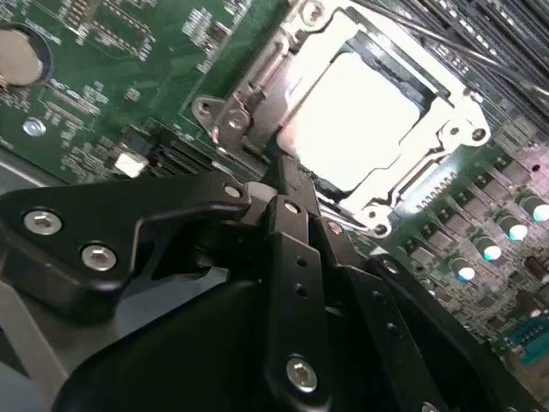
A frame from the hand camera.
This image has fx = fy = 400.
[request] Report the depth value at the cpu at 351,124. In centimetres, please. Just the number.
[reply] 15.1
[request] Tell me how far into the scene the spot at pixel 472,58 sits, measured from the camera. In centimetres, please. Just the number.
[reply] 14.4
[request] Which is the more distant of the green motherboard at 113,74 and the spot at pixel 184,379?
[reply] green motherboard at 113,74
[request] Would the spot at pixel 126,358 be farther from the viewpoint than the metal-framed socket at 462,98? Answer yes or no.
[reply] No.
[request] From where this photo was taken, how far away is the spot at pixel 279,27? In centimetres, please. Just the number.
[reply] 13.7
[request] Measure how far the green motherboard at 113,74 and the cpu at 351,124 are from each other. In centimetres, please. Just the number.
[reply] 9.3
